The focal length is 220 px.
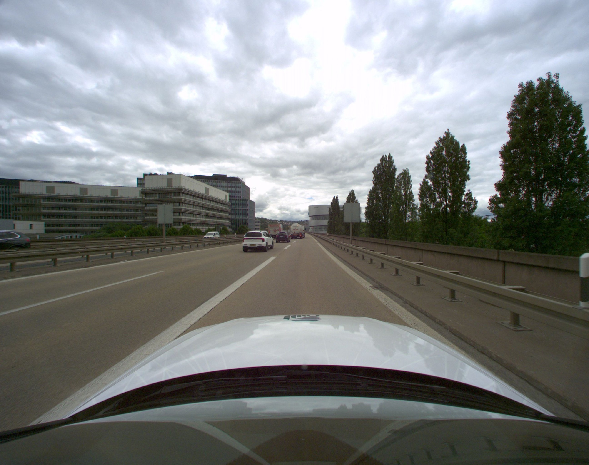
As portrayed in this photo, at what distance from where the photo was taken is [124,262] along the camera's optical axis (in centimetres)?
1116

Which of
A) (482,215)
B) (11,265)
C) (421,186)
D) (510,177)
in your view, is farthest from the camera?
(482,215)

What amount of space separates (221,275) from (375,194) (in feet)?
137

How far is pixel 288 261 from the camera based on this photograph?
1125 centimetres

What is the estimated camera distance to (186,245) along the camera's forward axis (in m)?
18.9

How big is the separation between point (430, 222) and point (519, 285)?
2431cm

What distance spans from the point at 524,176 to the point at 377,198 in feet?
103

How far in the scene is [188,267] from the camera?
9.46 metres

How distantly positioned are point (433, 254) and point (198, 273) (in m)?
8.00

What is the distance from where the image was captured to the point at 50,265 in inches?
364

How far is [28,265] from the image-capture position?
8.87 meters

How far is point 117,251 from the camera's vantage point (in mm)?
11861

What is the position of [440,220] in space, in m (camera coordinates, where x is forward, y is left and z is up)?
(23.91, -15.35, 1.11)

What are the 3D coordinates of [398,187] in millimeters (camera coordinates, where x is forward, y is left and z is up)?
(34930, -15739, 6866)

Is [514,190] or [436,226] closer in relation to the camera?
[514,190]

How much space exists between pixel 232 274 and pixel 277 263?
10.6 ft

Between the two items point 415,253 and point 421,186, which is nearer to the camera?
point 415,253

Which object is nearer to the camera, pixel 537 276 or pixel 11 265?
pixel 537 276

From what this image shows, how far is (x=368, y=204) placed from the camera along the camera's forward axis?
46.1m

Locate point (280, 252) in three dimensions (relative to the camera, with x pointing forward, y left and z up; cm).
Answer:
(1672, 139, -157)

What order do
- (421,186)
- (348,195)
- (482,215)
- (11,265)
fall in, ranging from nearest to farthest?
(11,265), (421,186), (482,215), (348,195)

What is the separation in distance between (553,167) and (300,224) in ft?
121

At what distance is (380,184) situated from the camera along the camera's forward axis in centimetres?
4476
